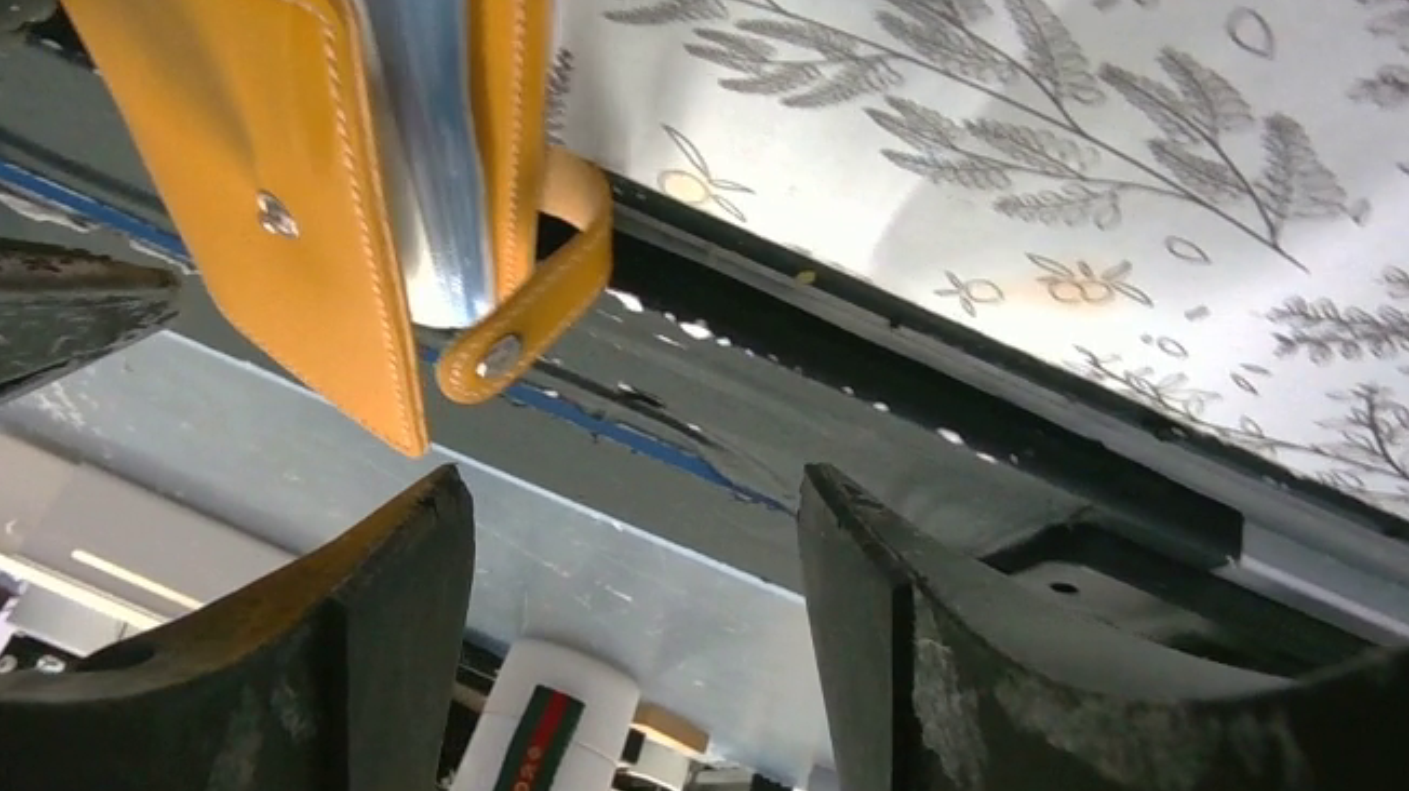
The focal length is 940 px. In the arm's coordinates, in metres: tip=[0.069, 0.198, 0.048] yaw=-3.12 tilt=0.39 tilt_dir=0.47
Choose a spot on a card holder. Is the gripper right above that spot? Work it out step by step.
Card holder: pixel (256, 137)
Where the gripper would land: (731, 237)
Offset right in the picture: about -0.065 m
Offset up in the picture: about 0.038 m
Picture right, in the arm's axes = (cos(yaw), sin(yaw)) = (cos(-3.12), sin(-3.12)) = (-1.000, -0.022)
Picture up, in the arm's axes = (-sin(yaw), cos(yaw)) = (0.022, -1.000)
Move = offset right * picture right + offset up * picture up = -0.065 * (-1.000, -0.022) + 0.038 * (0.022, -1.000) = (0.066, -0.037) m
Target = tip + move = (0.069, 0.198) + (0.066, -0.037) = (0.135, 0.161) m
Length of the move = sqrt(0.066^2 + (-0.037)^2) = 0.076 m
Lined up (within 0.02 m)? 0.076 >= 0.02, so no
